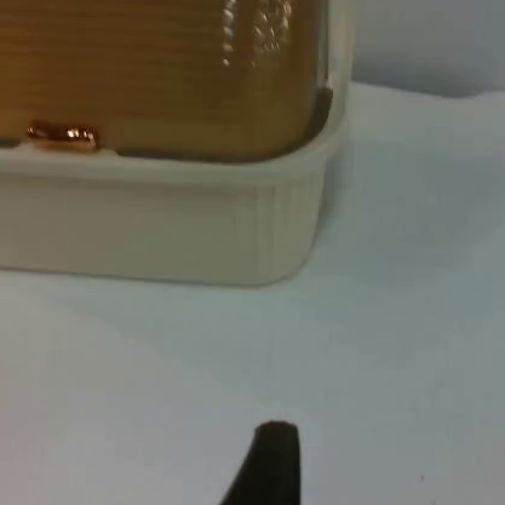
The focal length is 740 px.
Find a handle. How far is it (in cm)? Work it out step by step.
Position in the image: (63, 136)
Edges: (25, 133), (96, 141)
Apparent size = sqrt((96 - 25)^2 + (141 - 133)^2) = 71 px
Real size ≈ 4.1 cm
Depth = focal length * real size / apparent size = 740 * 4.1 / 71 = 42.7 cm
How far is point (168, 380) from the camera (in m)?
0.50
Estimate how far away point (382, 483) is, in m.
0.45
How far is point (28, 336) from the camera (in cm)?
52.5
